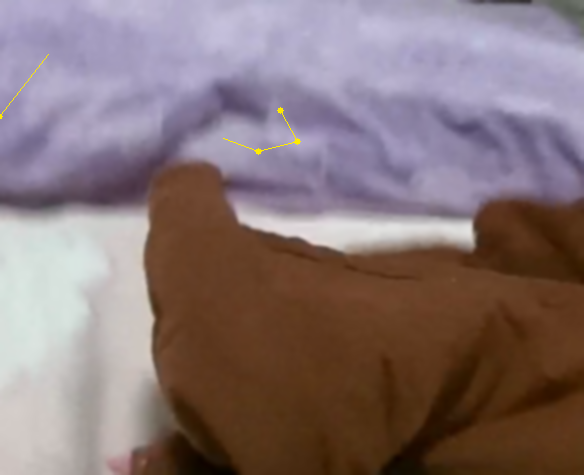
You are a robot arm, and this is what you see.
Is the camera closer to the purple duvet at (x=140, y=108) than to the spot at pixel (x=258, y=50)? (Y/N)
Y
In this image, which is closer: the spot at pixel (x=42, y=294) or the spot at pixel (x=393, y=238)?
the spot at pixel (x=42, y=294)
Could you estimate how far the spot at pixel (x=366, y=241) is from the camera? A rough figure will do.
46 centimetres
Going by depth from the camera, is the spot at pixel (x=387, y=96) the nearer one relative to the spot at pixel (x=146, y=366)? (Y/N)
N
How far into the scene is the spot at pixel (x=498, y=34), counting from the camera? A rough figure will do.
78 centimetres
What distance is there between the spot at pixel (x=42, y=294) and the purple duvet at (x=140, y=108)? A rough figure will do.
19 centimetres
